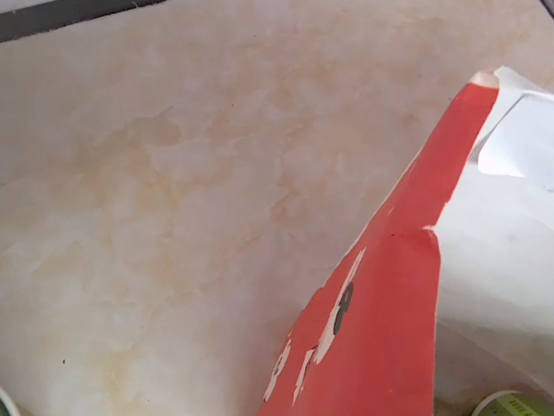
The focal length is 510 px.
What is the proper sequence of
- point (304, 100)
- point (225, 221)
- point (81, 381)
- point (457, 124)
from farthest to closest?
point (304, 100) → point (225, 221) → point (81, 381) → point (457, 124)

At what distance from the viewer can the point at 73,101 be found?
41.3 centimetres

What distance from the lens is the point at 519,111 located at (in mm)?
142

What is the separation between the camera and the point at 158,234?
38.1 centimetres

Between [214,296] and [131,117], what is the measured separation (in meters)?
0.142

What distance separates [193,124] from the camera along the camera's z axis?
417 mm

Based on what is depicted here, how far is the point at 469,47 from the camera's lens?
0.484 metres

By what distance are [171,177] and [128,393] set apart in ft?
0.470

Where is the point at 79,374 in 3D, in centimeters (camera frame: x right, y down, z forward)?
(-11.7, 9.7, 34.3)

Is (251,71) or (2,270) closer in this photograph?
(2,270)

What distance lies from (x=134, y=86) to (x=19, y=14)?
0.109 metres

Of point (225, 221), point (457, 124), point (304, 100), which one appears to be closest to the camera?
point (457, 124)

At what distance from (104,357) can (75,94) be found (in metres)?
0.182

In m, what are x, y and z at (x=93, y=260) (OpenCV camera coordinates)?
(-0.115, 0.034, 0.370)

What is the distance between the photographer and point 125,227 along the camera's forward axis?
0.381 metres

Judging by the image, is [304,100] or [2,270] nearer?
[2,270]

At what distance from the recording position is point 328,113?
43.5 centimetres

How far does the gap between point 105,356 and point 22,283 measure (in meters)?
0.067

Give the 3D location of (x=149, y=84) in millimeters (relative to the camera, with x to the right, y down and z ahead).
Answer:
(-91, -87, 425)

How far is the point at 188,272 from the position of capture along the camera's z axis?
1.224 feet

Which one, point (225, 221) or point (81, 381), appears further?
point (225, 221)

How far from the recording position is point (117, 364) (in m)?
0.347

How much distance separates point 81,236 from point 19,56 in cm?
13.8
